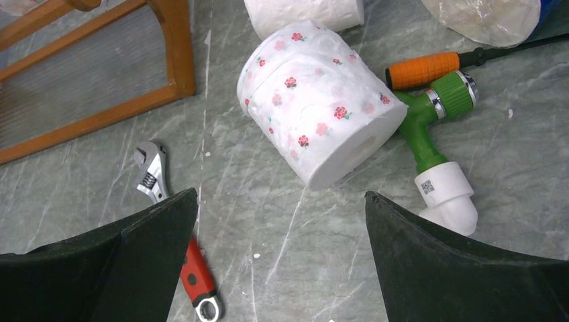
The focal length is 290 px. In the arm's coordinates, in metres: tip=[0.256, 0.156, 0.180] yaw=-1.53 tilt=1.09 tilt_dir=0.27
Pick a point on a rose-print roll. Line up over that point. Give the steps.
Rose-print roll: at (327, 112)
Going straight down, the gripper lands at: (350, 203)
Gap right in the picture ≈ 0.008 m (measured parallel to the ground, though from here the point appears left of the landing spot)
Gap up in the picture ≈ 0.065 m
Picture right, in the arm's axes = (cos(yaw), sin(yaw)) = (cos(-1.53), sin(-1.53)) = (0.041, -0.999)
Picture up, in the arm's axes = (-sin(yaw), cos(yaw)) = (0.999, 0.041)
Move = gap right × picture right + gap up × picture up = 0.008 × (0.041, -0.999) + 0.065 × (0.999, 0.041) = (0.065, -0.005) m
Target = tip + move = (0.256, 0.156) + (0.065, -0.005) = (0.321, 0.151) m
Length of the move = √(0.065² + (-0.005)²) = 0.065 m
Lined up to begin with (within 0.02 m)? 0.065 ≥ 0.02, so no
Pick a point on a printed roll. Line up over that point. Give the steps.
Printed roll: at (273, 13)
Going straight down, the gripper lands at: (350, 203)
Gap right in the picture ≈ -0.049 m
Gap up in the picture ≈ 0.178 m
Picture right, in the arm's axes = (cos(yaw), sin(yaw)) = (cos(-1.53), sin(-1.53)) = (0.041, -0.999)
Picture up, in the arm's axes = (-sin(yaw), cos(yaw)) = (0.999, 0.041)
Move = gap right × picture right + gap up × picture up = -0.049 × (0.041, -0.999) + 0.178 × (0.999, 0.041) = (0.176, 0.056) m
Target = tip + move = (0.256, 0.156) + (0.176, 0.056) = (0.432, 0.212) m
Length of the move = √(0.176² + 0.056²) = 0.185 m
Lined up to begin with (within 0.02 m)? 0.185 ≥ 0.02, so no
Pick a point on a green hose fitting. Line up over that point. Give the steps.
Green hose fitting: at (447, 100)
Going straight down, the gripper lands at: (350, 203)
Gap right in the picture ≈ 0.095 m
Gap up in the picture ≈ 0.086 m
Picture right, in the arm's axes = (cos(yaw), sin(yaw)) = (cos(-1.53), sin(-1.53)) = (0.041, -0.999)
Picture up, in the arm's axes = (-sin(yaw), cos(yaw)) = (0.999, 0.041)
Move = gap right × picture right + gap up × picture up = 0.095 × (0.041, -0.999) + 0.086 × (0.999, 0.041) = (0.090, -0.091) m
Target = tip + move = (0.256, 0.156) + (0.090, -0.091) = (0.346, 0.065) m
Length of the move = √(0.090² + (-0.091)²) = 0.128 m
Lined up to begin with (within 0.02 m)? 0.128 ≥ 0.02, so no
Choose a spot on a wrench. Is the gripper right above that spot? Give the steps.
Wrench: at (149, 155)
Going straight down, the gripper lands at: (350, 203)
Gap right in the picture ≈ -0.267 m
Gap up in the picture ≈ 0.066 m
Picture right, in the arm's axes = (cos(yaw), sin(yaw)) = (cos(-1.53), sin(-1.53)) = (0.041, -0.999)
Picture up, in the arm's axes = (-sin(yaw), cos(yaw)) = (0.999, 0.041)
Move = gap right × picture right + gap up × picture up = -0.267 × (0.041, -0.999) + 0.066 × (0.999, 0.041) = (0.055, 0.269) m
Target = tip + move = (0.256, 0.156) + (0.055, 0.269) = (0.311, 0.425) m
Length of the move = √(0.055² + 0.269²) = 0.275 m
Lined up (within 0.02 m)? 0.275 ≥ 0.02, so no
